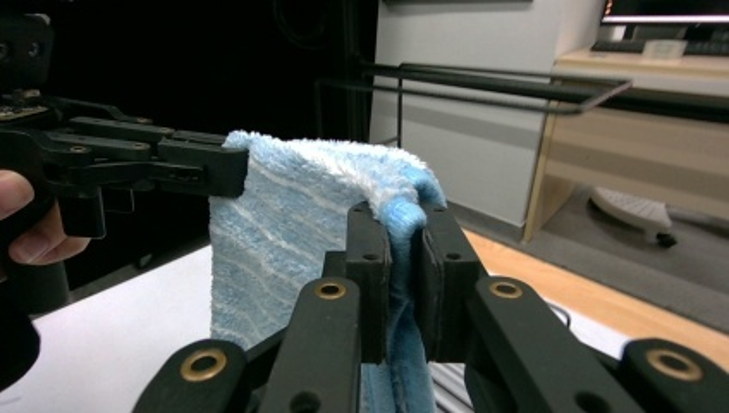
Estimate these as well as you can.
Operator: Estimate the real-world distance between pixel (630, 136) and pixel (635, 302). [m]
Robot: 0.970 metres.
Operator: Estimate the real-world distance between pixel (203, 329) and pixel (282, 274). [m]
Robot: 0.309 metres.
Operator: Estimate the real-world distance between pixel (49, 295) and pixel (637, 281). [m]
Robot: 1.639 metres.
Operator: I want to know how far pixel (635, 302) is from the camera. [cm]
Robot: 45.8 centimetres.
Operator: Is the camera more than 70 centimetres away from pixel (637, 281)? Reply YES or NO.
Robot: YES.
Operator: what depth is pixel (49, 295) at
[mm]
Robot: 203 millimetres.
